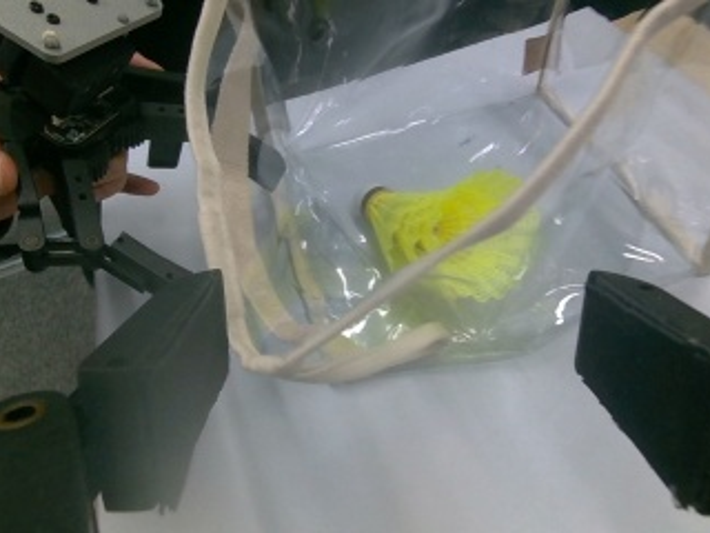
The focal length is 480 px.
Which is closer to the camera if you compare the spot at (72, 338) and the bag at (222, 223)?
The spot at (72, 338) and the bag at (222, 223) differ in depth, and the closer of them is the bag at (222, 223).

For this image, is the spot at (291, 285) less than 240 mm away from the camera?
no

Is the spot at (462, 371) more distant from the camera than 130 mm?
yes

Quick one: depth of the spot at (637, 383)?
From the viewpoint of this photo, the spot at (637, 383) is 80 mm away.

